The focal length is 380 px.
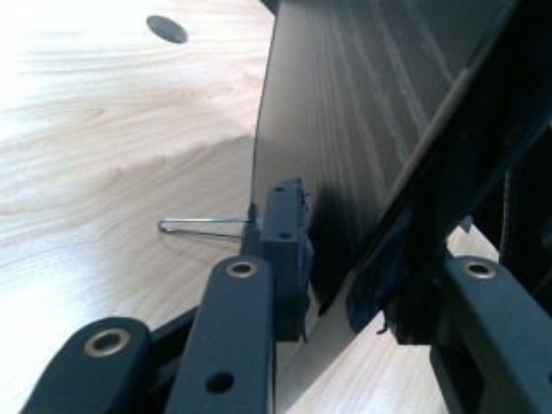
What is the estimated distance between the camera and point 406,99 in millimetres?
60

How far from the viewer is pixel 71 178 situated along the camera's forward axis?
0.283 metres

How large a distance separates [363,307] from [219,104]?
1.234 feet

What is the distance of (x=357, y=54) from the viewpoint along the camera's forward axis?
0.290 ft

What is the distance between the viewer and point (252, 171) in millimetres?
376

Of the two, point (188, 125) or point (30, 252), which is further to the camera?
point (188, 125)

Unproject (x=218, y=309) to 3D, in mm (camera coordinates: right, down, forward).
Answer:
(-10, 18, 66)

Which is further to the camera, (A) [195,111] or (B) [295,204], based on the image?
(A) [195,111]

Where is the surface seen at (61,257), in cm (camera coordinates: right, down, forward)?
(-13.7, 3.3, 24.8)

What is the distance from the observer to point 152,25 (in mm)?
444

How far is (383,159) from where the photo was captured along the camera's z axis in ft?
0.217

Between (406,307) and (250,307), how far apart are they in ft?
0.115

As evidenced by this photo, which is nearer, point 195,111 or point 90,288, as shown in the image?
point 90,288

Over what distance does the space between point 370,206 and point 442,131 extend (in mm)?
22

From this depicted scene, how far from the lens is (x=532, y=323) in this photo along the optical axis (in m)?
0.058

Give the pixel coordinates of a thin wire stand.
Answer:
[200, 226]

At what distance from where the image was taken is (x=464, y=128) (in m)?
0.050

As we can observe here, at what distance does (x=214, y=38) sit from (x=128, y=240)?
0.329m

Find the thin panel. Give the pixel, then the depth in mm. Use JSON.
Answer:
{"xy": [338, 130], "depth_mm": 96}
